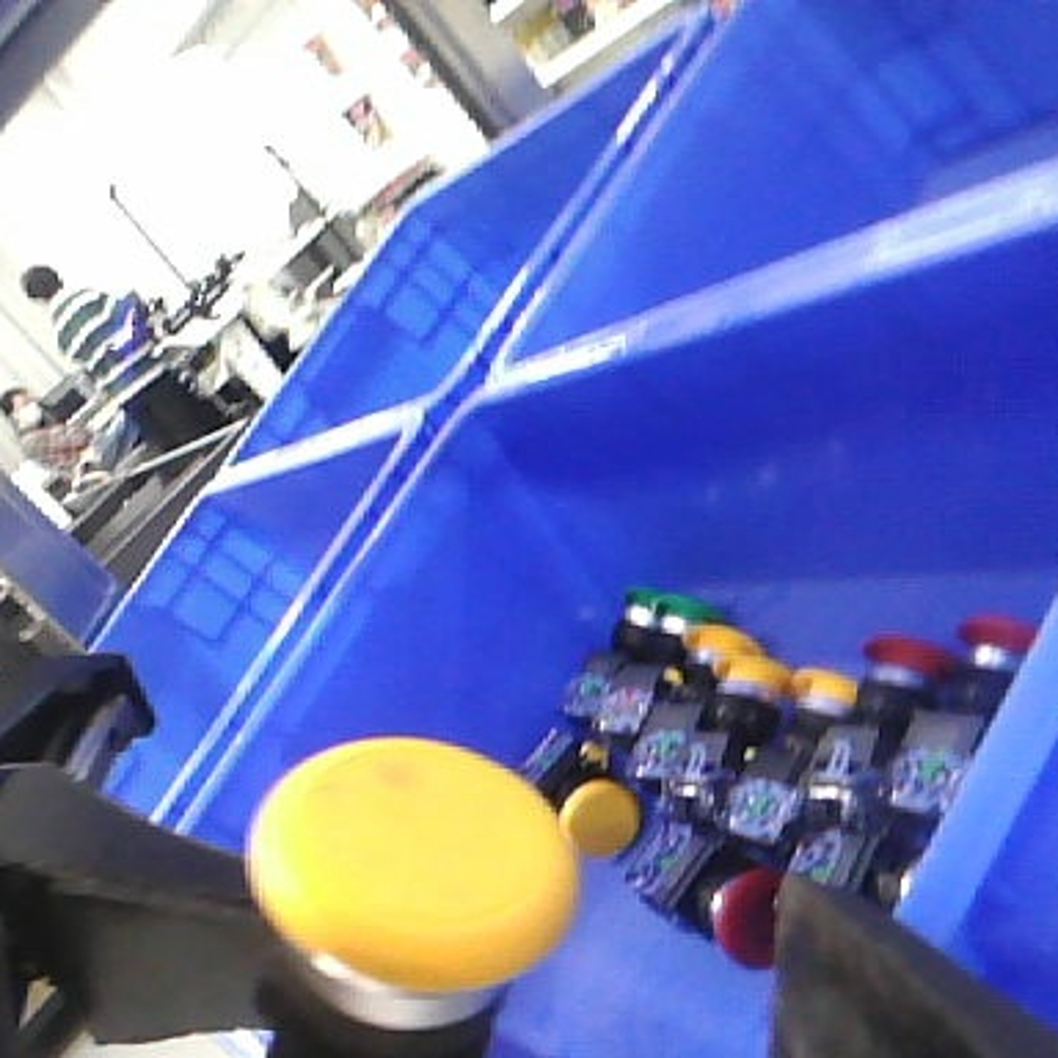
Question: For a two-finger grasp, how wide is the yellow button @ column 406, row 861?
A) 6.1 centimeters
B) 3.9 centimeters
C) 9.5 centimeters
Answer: B) 3.9 centimeters

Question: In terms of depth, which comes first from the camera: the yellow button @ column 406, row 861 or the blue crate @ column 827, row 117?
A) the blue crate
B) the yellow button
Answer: B) the yellow button

